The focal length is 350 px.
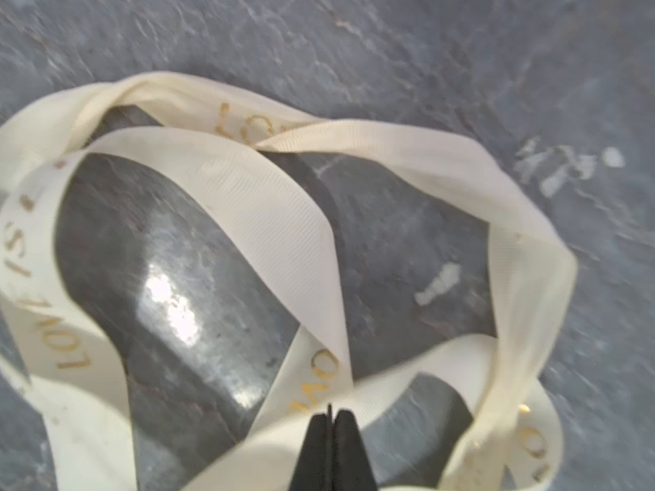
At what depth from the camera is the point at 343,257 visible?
0.112 m

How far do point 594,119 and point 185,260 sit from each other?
0.447ft

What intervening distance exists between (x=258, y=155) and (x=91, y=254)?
58mm

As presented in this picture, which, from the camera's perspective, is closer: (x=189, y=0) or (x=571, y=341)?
(x=189, y=0)

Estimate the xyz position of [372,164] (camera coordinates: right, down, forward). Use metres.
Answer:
(0.014, -0.023, 0.107)

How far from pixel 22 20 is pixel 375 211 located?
109 mm

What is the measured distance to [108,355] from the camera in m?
0.109

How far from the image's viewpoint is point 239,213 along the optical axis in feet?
0.329

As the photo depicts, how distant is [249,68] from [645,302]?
153 mm

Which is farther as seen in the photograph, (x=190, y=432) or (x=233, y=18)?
(x=190, y=432)

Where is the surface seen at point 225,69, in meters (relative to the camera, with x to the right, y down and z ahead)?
(-0.029, -0.047, 0.099)

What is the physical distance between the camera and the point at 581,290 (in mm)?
122

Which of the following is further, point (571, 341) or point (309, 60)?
point (571, 341)

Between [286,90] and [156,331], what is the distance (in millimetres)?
80

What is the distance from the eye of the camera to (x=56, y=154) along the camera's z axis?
3.77 inches

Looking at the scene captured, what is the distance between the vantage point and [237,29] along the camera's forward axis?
0.097 meters

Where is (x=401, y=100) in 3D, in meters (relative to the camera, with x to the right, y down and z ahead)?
(0.022, -0.041, 0.105)

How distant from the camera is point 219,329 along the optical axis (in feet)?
0.368

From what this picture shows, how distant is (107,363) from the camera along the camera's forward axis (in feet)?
0.358

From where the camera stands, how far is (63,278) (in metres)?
0.105

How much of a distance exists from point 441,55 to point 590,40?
48 mm
